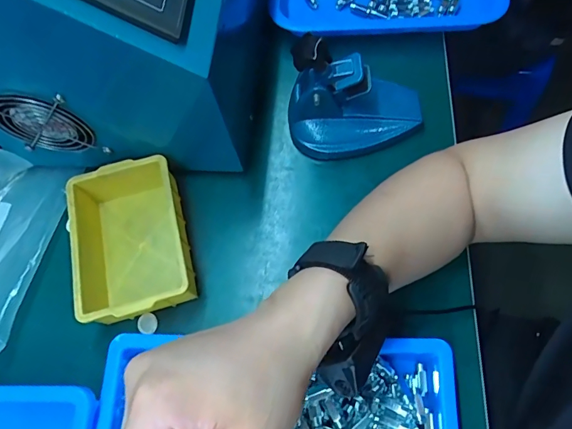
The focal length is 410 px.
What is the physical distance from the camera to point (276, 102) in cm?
50.2

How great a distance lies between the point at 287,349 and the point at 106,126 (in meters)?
0.323

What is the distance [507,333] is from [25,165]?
60.5cm

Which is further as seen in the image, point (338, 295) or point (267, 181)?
point (267, 181)

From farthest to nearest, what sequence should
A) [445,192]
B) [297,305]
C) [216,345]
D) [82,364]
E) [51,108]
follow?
[82,364], [51,108], [445,192], [297,305], [216,345]

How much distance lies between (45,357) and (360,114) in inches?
15.56

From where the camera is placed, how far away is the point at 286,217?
44.2 centimetres

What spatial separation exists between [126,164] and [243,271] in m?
0.159

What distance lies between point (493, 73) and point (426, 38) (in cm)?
47.1

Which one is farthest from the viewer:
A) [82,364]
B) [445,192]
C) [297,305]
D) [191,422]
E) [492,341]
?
[492,341]

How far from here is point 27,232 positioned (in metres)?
0.456

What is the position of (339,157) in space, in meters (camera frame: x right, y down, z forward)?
(0.061, -0.064, 0.456)

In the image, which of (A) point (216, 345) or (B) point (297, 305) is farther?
(B) point (297, 305)

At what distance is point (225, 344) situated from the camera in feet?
0.710

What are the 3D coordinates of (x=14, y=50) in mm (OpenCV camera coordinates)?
(-231, -141, 366)

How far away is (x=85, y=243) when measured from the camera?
1.332 ft

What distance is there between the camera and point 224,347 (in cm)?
21.3

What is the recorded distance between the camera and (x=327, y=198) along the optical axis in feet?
1.480

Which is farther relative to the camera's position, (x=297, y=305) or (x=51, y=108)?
(x=51, y=108)

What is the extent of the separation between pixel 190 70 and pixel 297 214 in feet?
0.630

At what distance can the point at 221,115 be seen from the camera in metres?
0.356

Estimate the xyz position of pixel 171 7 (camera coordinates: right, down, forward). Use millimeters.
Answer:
(-82, -150, 302)

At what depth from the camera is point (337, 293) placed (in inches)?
9.66
